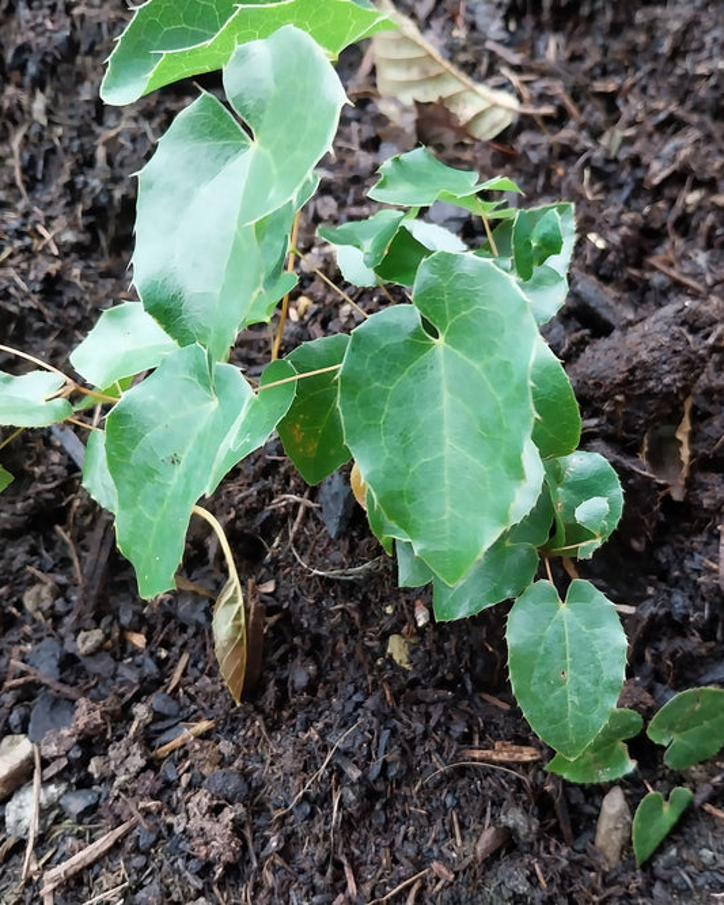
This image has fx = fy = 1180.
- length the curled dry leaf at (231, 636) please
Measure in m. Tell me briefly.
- Approximately 0.035 m.
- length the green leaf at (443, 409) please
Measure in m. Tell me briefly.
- Approximately 0.068 m.
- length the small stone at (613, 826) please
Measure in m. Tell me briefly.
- Approximately 0.022 m.
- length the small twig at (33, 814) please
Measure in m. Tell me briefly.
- Approximately 0.037 m.
